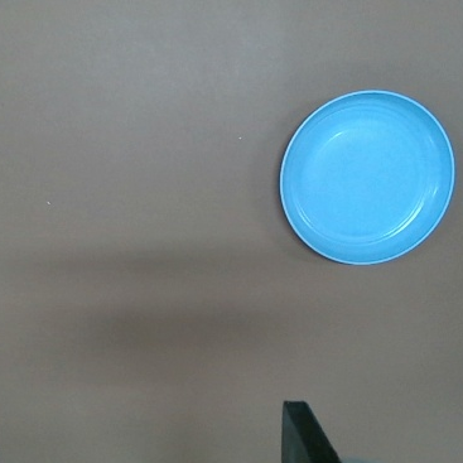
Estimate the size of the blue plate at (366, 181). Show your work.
Actual span ~ 19.6 cm
Edges: (367, 91), (367, 264)
Apparent span = 264 - 91 = 173 px
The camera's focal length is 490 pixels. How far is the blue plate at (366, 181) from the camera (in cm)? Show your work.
Distance from the camera = focal length * actual span / apparent span = 490 * 19.6 / 173 = 55.5 cm
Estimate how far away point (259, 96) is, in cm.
55.7
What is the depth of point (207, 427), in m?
0.631
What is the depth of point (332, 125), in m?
0.556
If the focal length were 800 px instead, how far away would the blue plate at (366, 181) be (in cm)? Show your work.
Distance from the camera = focal length * actual span / apparent span = 800 * 19.6 / 173 = 90.6 cm
